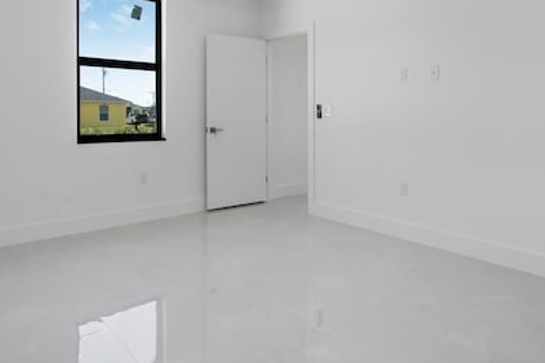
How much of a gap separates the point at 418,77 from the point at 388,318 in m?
2.13

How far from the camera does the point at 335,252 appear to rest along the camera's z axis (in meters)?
3.50

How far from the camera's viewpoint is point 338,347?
211 centimetres

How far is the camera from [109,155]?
4.30m

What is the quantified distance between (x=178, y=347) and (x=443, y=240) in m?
2.36

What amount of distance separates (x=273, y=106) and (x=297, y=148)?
721 millimetres

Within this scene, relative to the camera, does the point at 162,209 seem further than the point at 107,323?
Yes

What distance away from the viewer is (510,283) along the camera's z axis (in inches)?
112

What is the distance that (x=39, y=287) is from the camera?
9.43 ft

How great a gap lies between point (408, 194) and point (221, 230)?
178 centimetres

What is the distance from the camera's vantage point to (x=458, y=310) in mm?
2466

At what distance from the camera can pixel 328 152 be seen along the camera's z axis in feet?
14.8

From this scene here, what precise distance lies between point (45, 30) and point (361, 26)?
9.50 ft

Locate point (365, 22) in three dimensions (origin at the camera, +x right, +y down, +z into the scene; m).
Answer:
(0.89, -1.53, 3.95)

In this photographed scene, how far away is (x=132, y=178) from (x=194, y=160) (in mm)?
740

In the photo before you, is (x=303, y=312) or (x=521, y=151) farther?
(x=521, y=151)

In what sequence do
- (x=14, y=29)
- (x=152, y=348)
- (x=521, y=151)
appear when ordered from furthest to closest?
(x=14, y=29) → (x=521, y=151) → (x=152, y=348)

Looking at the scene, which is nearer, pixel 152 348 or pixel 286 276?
pixel 152 348

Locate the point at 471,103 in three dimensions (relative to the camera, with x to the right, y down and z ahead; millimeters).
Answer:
(1554, -612, 3249)

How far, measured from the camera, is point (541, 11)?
2.77m

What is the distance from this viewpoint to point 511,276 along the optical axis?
2960 mm

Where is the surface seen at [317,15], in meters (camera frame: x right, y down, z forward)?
(0.49, -1.79, 4.44)

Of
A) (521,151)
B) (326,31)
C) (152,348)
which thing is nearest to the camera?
(152,348)
